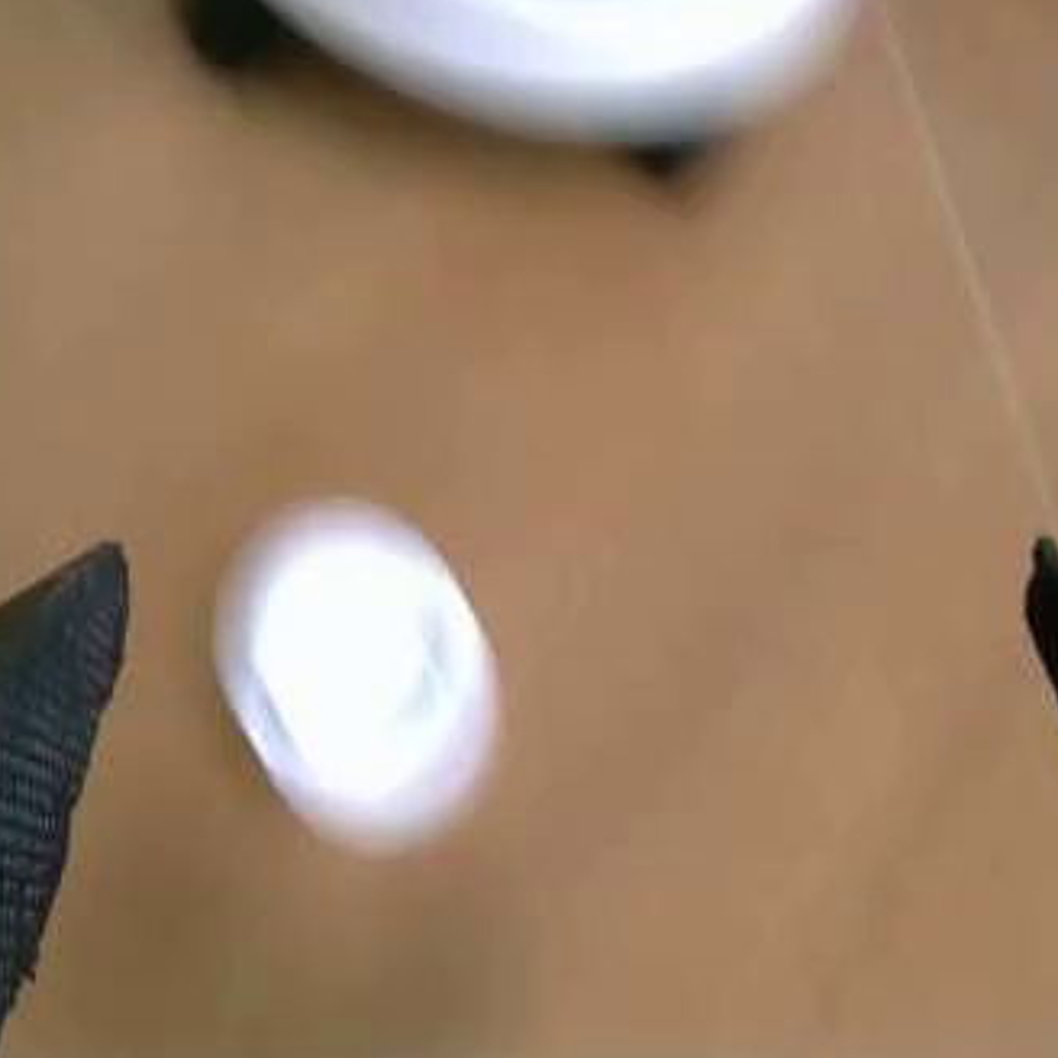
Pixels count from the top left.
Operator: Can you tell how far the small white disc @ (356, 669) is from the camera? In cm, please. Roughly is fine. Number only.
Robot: 38
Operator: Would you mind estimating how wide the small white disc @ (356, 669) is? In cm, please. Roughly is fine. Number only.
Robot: 9
